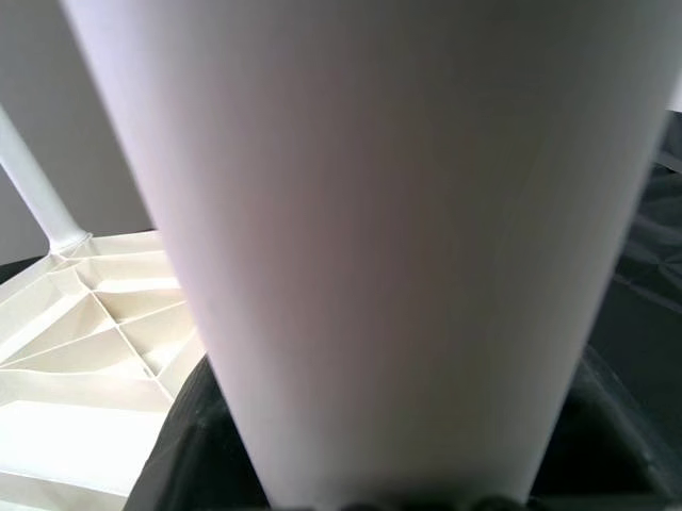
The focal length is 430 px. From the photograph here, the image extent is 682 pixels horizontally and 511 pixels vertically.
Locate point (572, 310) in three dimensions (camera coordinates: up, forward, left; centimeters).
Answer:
(-0.7, 5.3, -2.8)

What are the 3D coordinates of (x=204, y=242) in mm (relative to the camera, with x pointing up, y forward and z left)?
(1, 48, 15)

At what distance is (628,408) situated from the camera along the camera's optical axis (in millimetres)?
61

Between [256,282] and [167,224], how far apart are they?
0.014 m

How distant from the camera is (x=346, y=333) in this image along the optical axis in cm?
4.9

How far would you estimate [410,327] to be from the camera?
0.158 ft

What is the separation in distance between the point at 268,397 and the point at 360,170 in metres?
0.035

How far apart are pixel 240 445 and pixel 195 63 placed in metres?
0.053

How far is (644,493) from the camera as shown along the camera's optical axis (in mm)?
55

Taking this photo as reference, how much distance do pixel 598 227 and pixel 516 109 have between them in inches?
0.73

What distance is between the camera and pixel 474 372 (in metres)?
0.053

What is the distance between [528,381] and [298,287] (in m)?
0.033

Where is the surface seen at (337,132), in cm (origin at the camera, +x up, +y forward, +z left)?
(1.0, 3.8, 0.0)

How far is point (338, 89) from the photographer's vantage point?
0.036m

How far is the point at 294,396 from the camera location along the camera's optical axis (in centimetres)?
5.6

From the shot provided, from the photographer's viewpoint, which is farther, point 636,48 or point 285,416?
point 285,416

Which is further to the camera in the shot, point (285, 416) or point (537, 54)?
point (285, 416)

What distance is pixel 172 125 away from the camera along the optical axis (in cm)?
4.2

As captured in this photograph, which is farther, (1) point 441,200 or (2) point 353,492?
(2) point 353,492

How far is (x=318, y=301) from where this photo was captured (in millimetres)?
47

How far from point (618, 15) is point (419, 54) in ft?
0.055
